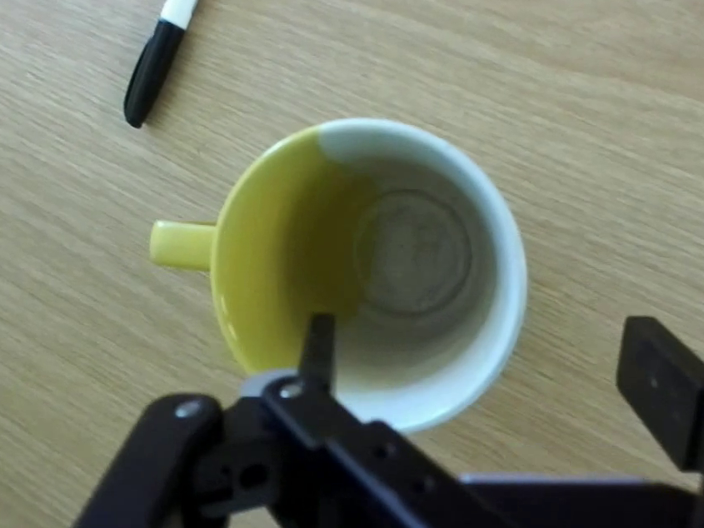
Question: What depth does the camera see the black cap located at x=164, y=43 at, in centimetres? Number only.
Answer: 29.7

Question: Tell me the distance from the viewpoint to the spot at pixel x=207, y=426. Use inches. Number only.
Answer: 4.2

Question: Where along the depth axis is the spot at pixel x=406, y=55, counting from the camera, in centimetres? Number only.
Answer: 27.9

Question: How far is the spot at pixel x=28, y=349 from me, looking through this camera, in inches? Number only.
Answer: 13.8

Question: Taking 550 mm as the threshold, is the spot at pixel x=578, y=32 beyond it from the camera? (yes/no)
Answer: No

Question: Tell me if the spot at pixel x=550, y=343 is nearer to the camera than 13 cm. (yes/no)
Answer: No

